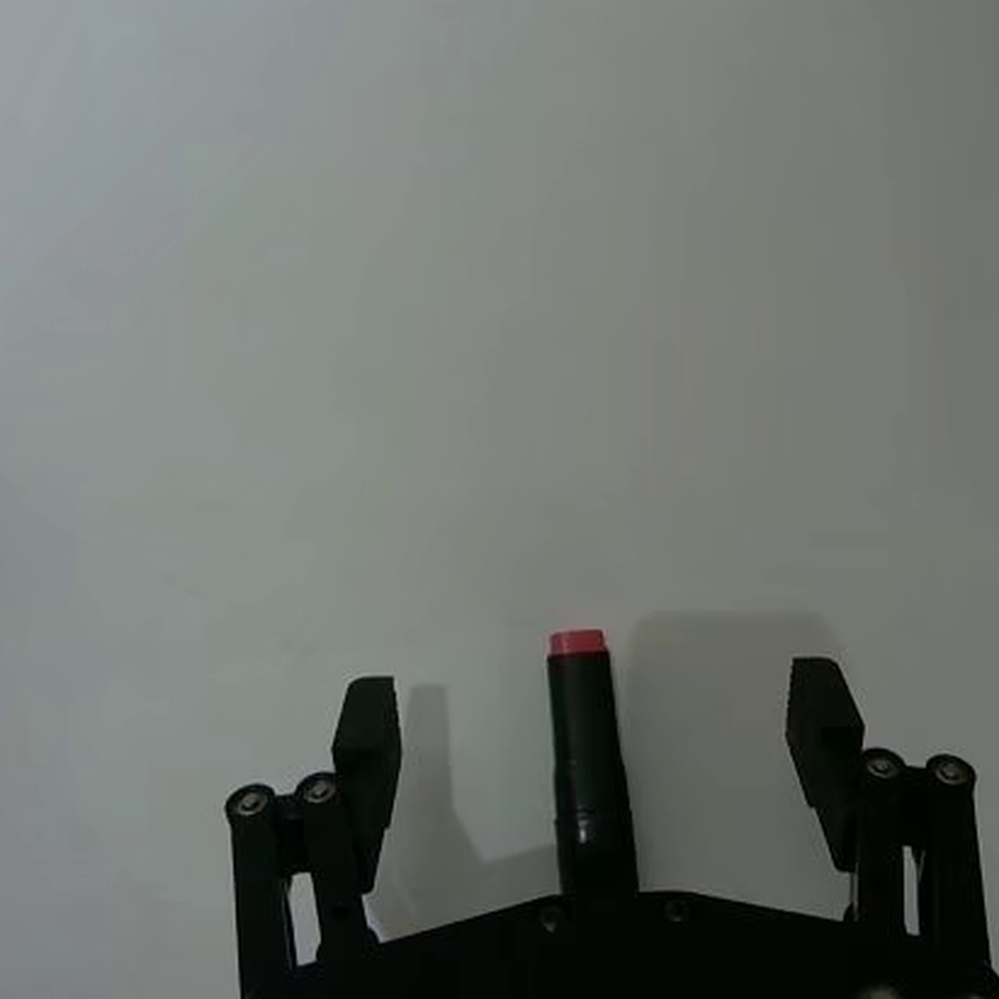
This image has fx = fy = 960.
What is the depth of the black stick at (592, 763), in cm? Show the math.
Actual size ≈ 1.5 cm
Endpoints: (554, 766), (622, 761)
Apparent size = √((622 - 554)² + (766 - 761)²) = 68 px
Depth = focal length × actual size / apparent size = 960 × 1.5 / 68 = 21.2 cm
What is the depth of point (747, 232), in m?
0.283
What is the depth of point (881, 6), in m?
0.319
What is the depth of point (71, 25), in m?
0.279
